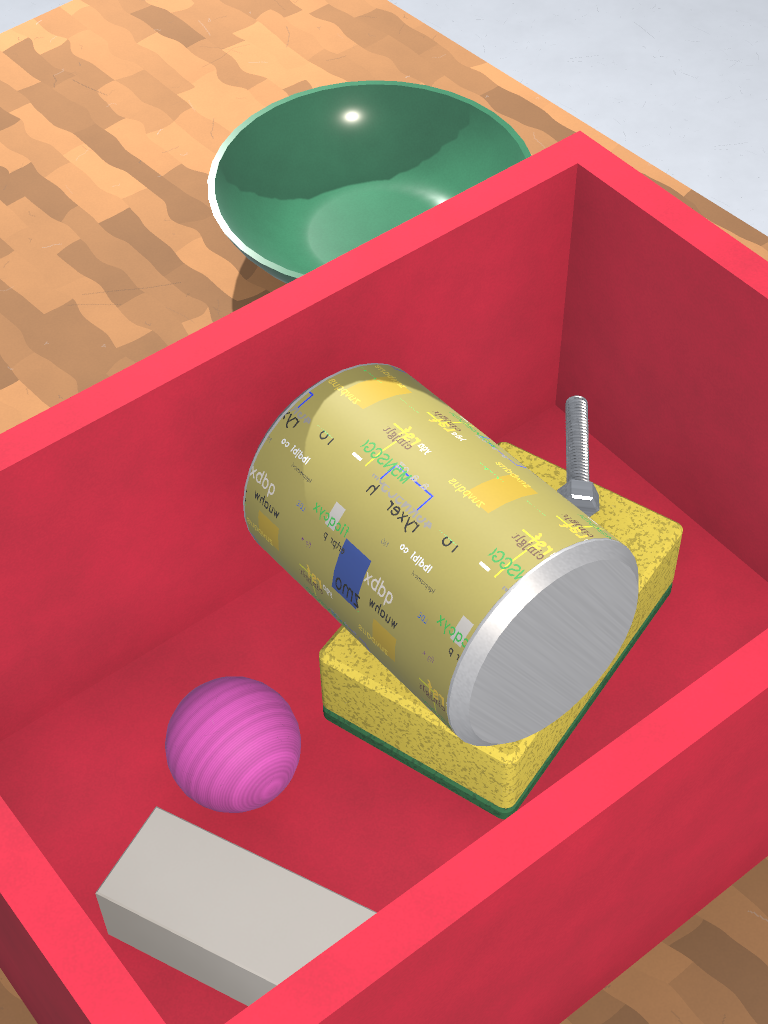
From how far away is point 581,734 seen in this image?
0.543 m

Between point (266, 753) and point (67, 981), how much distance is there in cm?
14.2

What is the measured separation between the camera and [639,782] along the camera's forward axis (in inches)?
15.62

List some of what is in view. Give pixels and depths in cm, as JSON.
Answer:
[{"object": "bowl", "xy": [349, 168], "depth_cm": 73.3}, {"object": "block", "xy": [219, 909], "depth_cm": 47.4}]

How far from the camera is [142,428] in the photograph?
1.619 ft

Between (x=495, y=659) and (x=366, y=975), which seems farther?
(x=495, y=659)

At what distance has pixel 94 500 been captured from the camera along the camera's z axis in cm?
50.0

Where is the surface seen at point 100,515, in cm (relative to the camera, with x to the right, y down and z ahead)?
(-8.8, 0.1, 50.6)

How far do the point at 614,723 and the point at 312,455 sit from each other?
14.1 centimetres

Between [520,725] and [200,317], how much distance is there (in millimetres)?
269

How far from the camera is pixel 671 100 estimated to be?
1.824 meters

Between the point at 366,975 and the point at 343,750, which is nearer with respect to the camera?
the point at 366,975

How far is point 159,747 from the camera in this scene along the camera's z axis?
54.2 centimetres

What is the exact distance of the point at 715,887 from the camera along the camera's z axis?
1.640ft

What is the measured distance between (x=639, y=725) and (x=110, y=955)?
0.456 feet

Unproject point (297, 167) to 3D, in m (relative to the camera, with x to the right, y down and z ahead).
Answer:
(-0.038, -0.153, 0.726)

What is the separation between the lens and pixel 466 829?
20.51 inches
